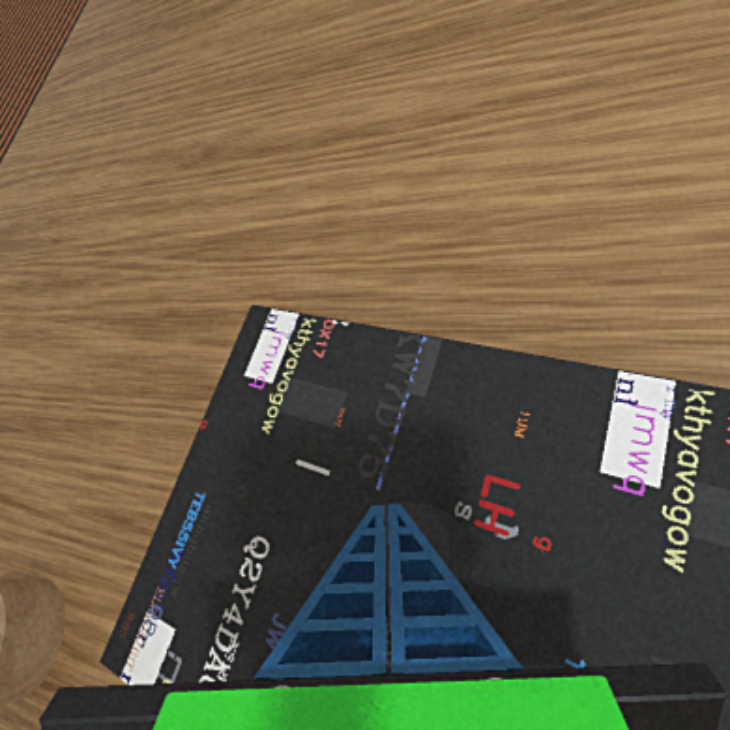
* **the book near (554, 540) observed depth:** 16.2 cm
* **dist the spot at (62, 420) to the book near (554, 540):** 30.6 cm
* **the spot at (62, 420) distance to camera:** 33.3 cm
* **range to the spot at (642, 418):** 16.0 cm
